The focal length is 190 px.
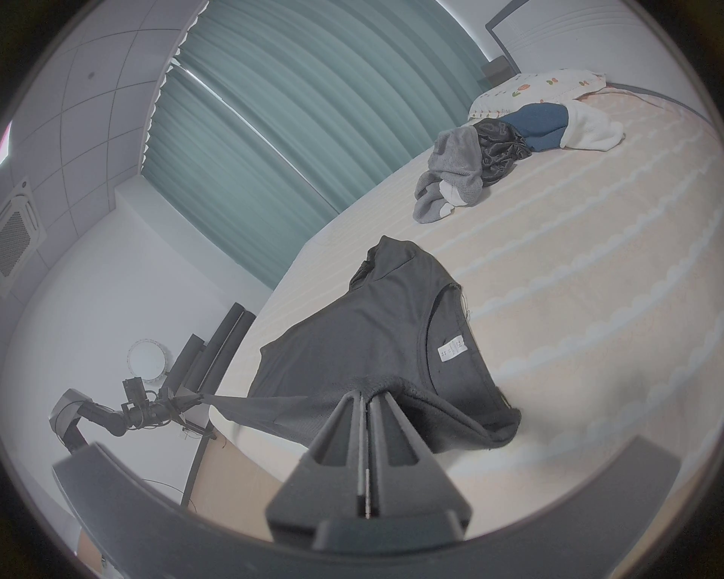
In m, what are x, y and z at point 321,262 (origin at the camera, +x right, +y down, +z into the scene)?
(-0.166, -0.114, 0.816)

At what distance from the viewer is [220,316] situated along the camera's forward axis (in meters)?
2.034

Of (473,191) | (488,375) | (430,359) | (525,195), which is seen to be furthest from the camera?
(473,191)

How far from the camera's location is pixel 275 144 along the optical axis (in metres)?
1.338

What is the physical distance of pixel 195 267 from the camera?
6.313ft

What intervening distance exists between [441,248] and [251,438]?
0.566 meters

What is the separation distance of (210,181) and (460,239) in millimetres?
2404

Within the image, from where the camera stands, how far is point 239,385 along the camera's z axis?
1.972ft

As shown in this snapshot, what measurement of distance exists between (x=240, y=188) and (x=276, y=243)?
2.321 ft

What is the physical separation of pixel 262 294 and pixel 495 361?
278.2 centimetres

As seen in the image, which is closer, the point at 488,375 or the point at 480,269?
the point at 488,375

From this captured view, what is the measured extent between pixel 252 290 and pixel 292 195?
4.657 ft

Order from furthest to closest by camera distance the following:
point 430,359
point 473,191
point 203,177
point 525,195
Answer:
1. point 203,177
2. point 473,191
3. point 525,195
4. point 430,359

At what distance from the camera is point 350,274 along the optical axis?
525mm

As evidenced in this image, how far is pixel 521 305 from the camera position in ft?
0.563

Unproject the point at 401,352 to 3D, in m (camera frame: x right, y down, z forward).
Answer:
(0.052, 0.081, 0.246)

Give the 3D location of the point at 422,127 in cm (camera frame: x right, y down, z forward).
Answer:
(44.5, -117.9, 113.3)

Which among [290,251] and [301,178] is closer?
[301,178]

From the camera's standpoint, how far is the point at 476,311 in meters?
0.210

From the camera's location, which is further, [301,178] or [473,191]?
[301,178]

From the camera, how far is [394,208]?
2.091 feet

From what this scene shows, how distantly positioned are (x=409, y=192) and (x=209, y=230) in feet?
8.228

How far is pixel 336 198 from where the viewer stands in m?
1.631
